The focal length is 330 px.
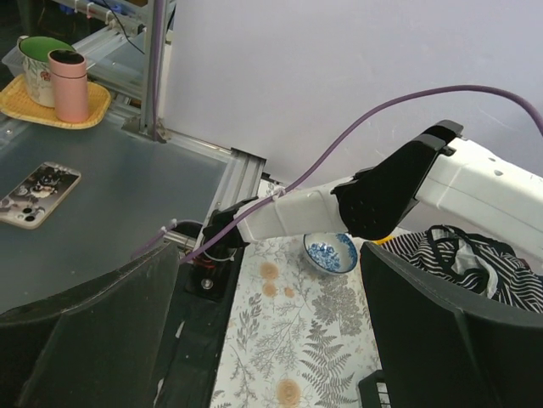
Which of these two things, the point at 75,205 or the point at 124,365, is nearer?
the point at 124,365

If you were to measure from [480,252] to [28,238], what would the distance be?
2.645ft

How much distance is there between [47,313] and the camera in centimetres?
7.1

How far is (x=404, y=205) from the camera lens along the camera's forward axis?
1.001 ft

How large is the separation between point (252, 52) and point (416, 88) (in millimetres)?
349

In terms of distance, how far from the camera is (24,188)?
583 millimetres

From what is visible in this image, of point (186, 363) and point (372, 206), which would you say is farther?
point (186, 363)

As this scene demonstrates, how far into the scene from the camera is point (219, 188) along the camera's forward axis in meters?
0.761

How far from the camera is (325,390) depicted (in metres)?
0.529

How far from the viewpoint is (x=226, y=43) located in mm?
684

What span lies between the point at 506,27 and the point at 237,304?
0.690 metres

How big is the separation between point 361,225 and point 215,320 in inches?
12.63

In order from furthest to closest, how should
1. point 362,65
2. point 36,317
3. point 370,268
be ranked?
point 362,65 → point 370,268 → point 36,317

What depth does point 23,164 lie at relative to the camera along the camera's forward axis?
0.627 metres

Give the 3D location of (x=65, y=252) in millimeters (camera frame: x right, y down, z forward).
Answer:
(-337, 74, 540)

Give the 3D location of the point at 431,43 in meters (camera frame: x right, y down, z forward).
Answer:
(0.305, -0.313, 0.630)

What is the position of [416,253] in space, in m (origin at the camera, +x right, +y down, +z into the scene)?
(0.287, 0.091, 0.660)

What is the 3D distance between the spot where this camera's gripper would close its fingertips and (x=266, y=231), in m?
0.328

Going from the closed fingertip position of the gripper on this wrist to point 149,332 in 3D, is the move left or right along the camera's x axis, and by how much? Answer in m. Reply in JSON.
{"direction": "left", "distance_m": 0.041}

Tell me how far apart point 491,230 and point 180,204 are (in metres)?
0.558

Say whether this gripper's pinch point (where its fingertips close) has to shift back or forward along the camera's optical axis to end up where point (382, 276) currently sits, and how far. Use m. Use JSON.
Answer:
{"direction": "back", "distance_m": 0.029}

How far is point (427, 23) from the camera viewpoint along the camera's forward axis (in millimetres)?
608

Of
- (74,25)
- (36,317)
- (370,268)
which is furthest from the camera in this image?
(74,25)

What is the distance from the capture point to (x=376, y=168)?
314 millimetres

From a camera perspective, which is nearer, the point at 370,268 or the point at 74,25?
the point at 370,268

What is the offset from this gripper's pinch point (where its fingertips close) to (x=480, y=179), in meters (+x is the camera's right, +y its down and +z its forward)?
(0.172, -0.042, 0.121)

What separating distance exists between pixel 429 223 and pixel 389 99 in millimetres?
396
